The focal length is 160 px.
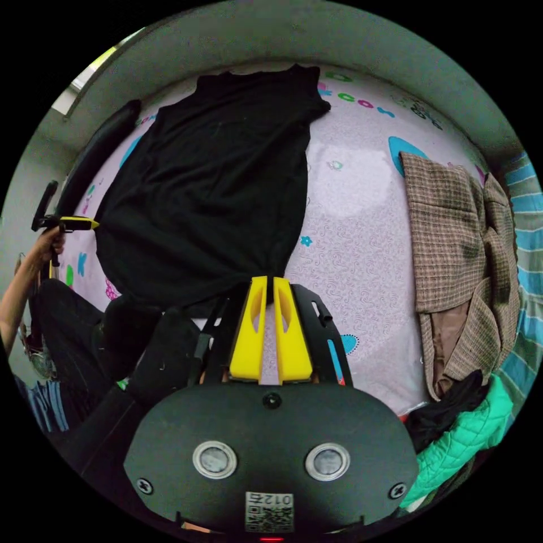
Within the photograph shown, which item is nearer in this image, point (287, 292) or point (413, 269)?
point (287, 292)

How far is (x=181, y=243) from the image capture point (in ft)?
0.58

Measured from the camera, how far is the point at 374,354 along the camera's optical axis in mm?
157

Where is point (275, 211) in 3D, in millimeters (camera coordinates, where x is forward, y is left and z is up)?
(174, -4, 75)

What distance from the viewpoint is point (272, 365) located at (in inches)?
6.66

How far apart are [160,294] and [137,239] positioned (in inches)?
3.82

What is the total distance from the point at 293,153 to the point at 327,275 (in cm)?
16.6

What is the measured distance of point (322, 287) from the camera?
16.7cm

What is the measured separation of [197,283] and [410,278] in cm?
26.9

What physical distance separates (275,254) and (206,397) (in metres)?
0.14

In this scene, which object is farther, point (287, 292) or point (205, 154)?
point (205, 154)

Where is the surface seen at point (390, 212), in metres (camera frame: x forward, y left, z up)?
(0.160, -0.152, 0.082)

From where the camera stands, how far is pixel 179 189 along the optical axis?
187 mm

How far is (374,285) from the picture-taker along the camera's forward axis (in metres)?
0.16

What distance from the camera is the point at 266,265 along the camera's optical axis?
17.0 cm

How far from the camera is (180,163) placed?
0.19 meters

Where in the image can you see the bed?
(362, 238)
